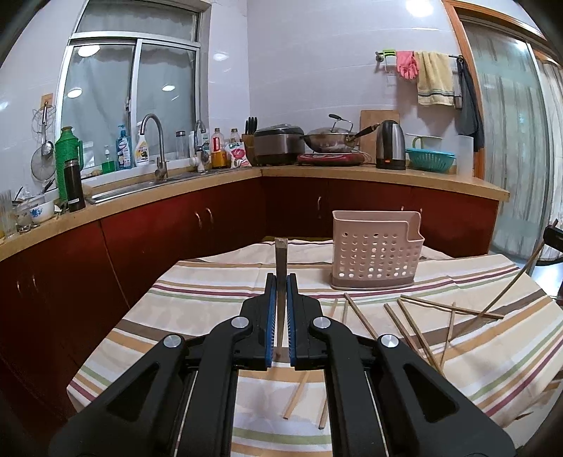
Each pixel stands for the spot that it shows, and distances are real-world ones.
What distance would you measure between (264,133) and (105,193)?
0.92 m

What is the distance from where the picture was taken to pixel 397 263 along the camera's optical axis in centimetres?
37.5

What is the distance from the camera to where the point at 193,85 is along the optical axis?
1.33 metres

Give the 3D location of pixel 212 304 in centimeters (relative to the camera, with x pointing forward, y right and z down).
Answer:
(38.2, -13.3, 14.8)

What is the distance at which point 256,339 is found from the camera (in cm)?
6.9

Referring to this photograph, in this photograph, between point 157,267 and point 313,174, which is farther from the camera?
point 313,174

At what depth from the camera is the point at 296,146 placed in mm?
1181

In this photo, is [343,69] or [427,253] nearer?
[427,253]

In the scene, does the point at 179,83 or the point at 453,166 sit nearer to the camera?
the point at 453,166

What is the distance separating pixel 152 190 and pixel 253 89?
1456 mm

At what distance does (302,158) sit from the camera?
1055mm

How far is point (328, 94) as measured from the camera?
127.1 centimetres

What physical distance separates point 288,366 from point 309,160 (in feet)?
3.08

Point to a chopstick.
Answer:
(281, 259)

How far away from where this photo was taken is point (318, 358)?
0.06 m

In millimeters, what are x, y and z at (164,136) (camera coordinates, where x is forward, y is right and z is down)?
(1269, -825, -634)

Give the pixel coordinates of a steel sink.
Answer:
[140, 186]

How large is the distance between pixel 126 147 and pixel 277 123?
1.12m

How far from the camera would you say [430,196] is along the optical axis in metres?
0.66
